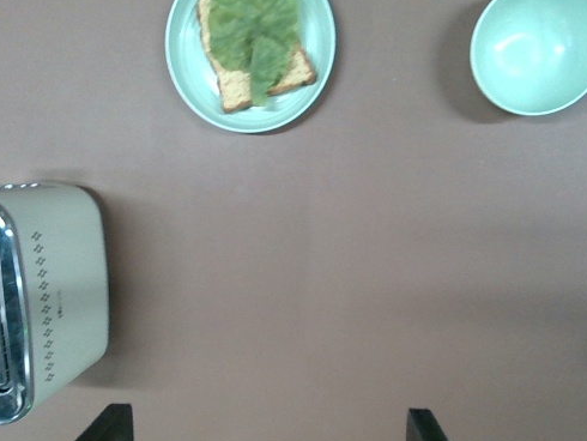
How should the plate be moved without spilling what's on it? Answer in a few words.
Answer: Keep it level and move slowly
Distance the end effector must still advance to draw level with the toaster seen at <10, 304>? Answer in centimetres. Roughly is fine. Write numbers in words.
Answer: thirty centimetres
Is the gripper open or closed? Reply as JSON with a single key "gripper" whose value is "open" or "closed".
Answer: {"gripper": "open"}
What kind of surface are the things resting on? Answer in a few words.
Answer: A plain, greyish-brown flat surface
